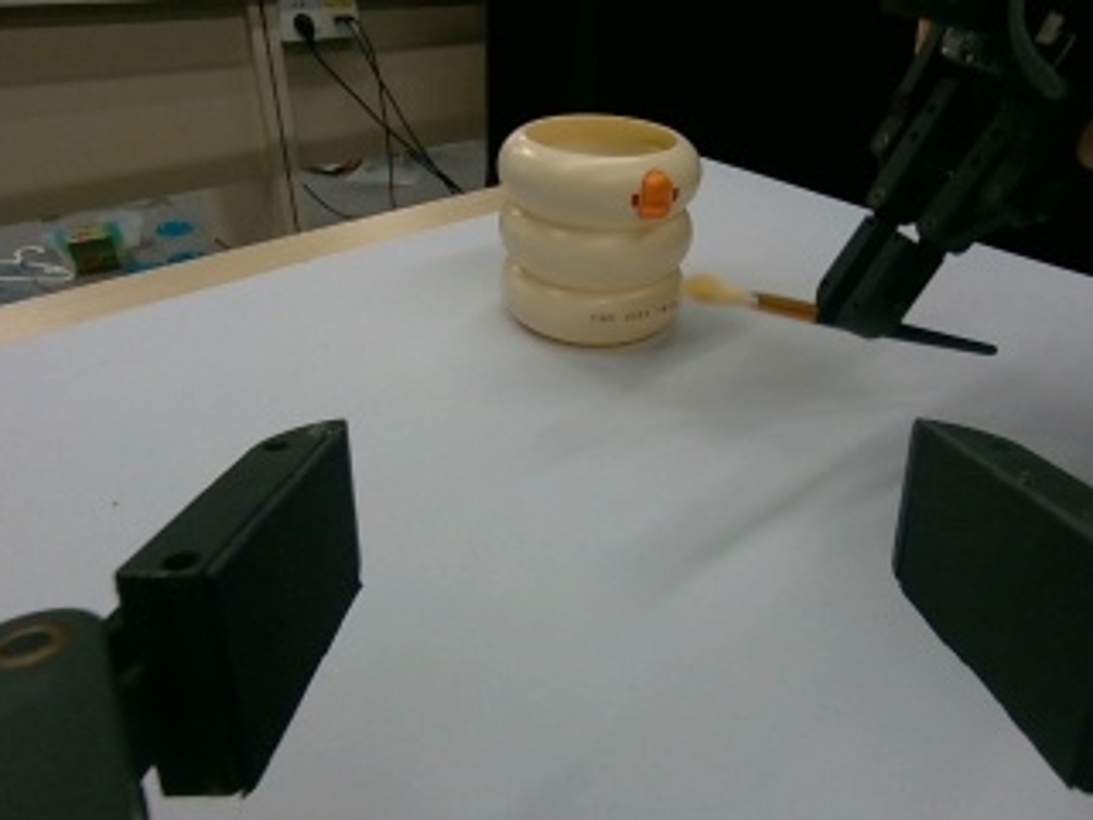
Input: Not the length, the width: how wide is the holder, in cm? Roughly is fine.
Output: 10cm
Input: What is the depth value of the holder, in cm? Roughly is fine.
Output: 35cm
